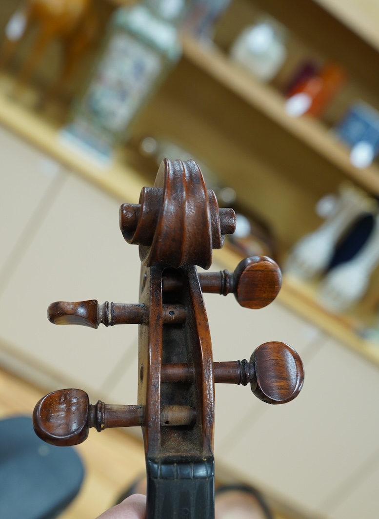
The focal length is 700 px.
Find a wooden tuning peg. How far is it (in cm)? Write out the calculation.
Pixel: (82, 415)
Endpoints: (32, 418), (194, 413)
Size in the image = sqrt((194 - 32)^2 + (418 - 413)^2) = 162 px
Actual size: about 5.7 cm
Depth = focal length * actual size / size in the image = 700 * 5.7 / 162 = 24.6 cm
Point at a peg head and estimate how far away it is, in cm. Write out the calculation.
Pixel: (277, 372)
Endpoints: (273, 342), (279, 403)
Size in the image = sqrt((279 - 273)^2 + (403 - 342)^2) = 61 px
Actual size: about 2.2 cm
Depth = focal length * actual size / size in the image = 700 * 2.2 / 61 = 25.2 cm
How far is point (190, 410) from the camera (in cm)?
25.3
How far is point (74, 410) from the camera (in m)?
0.246
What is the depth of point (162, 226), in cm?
24.3
